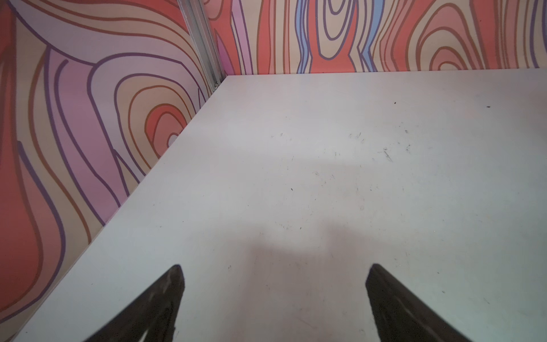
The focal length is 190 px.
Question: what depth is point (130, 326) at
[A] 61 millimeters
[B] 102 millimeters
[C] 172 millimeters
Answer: A

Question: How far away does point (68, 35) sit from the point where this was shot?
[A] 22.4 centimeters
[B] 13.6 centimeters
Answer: A

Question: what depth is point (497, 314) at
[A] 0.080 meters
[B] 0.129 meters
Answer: B

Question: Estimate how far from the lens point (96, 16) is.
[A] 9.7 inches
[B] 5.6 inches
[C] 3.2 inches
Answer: A

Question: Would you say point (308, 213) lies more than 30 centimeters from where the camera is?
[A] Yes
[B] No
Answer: B

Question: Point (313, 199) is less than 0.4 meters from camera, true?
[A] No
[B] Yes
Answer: B

